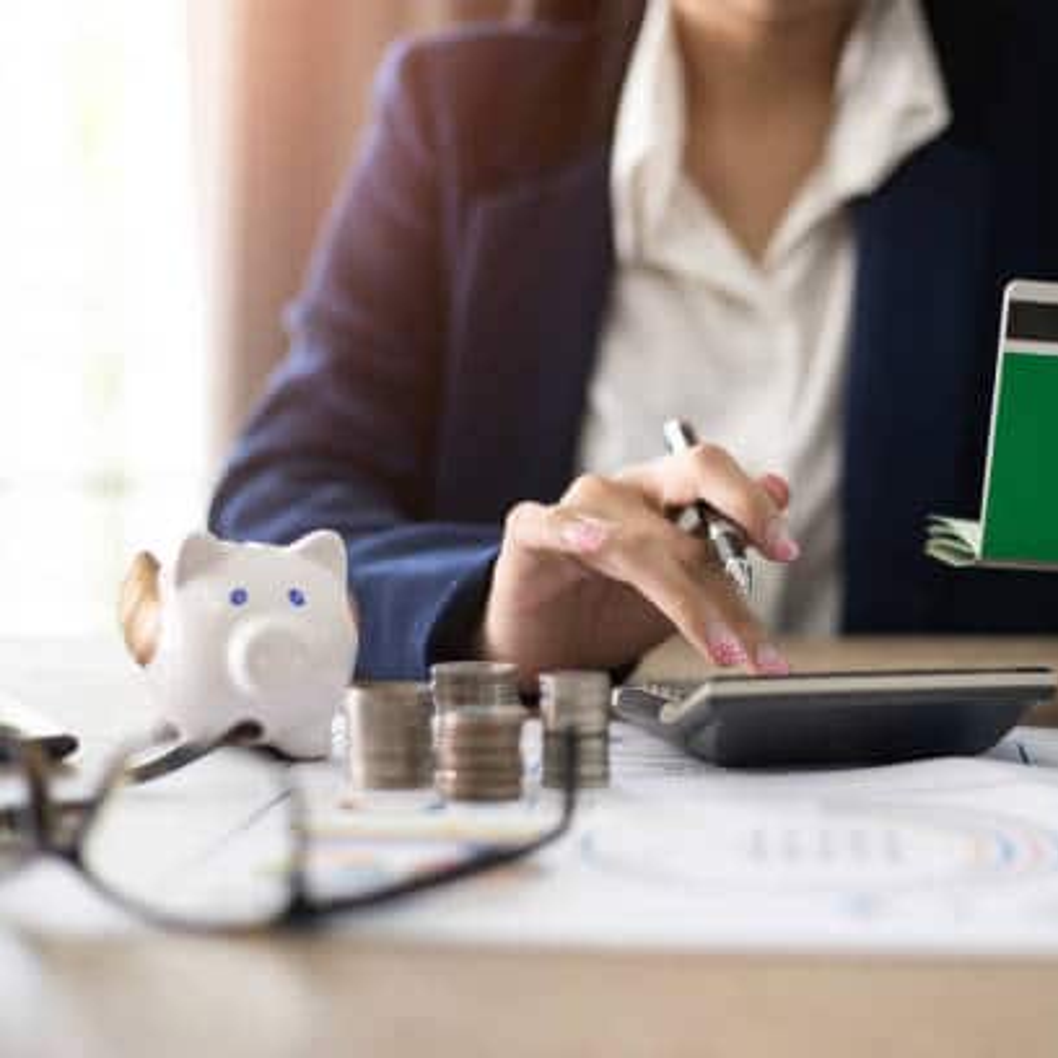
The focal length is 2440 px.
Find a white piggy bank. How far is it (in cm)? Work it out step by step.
Position in the image: (245, 636)
Edge pixels: (123, 600), (351, 670)
Apparent size = √((351 - 123)² + (670 - 600)²) = 239 px
Real size ≈ 8.0 cm
Depth = focal length · real size / apparent size = 2440 · 8.0 / 239 = 81.7 cm
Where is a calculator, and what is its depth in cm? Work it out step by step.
Position in the image: (836, 714)
Edge pixels: (618, 714), (1054, 693)
Apparent size = √((1054 - 618)² + (714 - 693)²) = 437 px
Real size ≈ 14.3 cm
Depth = focal length · real size / apparent size = 2440 · 14.3 / 437 = 79.8 cm
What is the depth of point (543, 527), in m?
0.931
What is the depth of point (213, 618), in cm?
81.0
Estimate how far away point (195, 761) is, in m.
0.823
